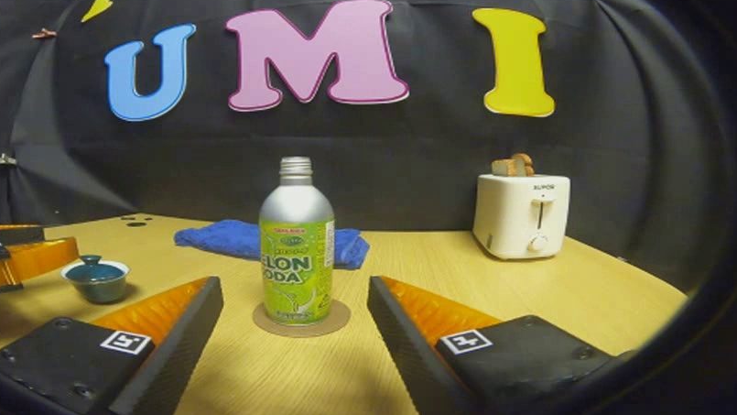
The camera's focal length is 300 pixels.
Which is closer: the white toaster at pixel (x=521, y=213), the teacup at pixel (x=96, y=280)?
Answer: The teacup.
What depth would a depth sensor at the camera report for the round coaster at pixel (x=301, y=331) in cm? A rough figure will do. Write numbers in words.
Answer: Twenty-four centimetres.
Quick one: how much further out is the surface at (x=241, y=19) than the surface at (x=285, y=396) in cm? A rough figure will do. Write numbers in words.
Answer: Twenty-eight centimetres.
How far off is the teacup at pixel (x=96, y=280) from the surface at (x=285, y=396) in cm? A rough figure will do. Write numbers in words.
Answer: Twenty-two centimetres.
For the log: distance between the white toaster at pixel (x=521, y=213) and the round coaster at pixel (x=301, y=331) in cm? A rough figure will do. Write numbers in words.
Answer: Thirty-three centimetres.
